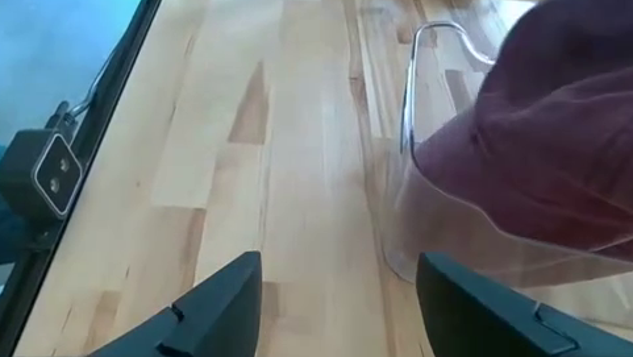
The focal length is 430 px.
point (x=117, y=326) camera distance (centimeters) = 25.2
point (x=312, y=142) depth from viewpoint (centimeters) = 37.2
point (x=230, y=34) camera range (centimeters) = 46.6
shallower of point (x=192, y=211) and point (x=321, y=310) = point (x=321, y=310)
